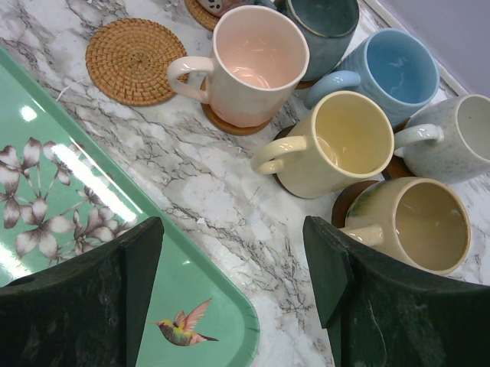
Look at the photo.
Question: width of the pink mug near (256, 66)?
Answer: 11.4cm

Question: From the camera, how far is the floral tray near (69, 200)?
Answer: Estimated at 28.0cm.

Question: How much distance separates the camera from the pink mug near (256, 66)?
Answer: About 32.6cm from the camera.

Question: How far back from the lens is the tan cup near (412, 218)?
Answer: 32.3cm or so.

